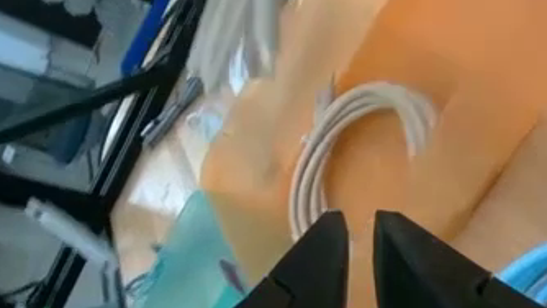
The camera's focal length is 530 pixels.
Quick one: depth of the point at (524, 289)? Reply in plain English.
0.231 meters.
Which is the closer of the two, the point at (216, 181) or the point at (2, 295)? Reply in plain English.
I'd say the point at (216, 181).
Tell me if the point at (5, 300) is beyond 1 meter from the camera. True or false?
False
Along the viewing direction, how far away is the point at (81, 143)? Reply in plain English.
I'd say 3.486 meters.
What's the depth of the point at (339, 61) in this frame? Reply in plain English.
It's about 0.414 meters away.
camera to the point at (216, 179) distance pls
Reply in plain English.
Somewhere near 0.410 meters.
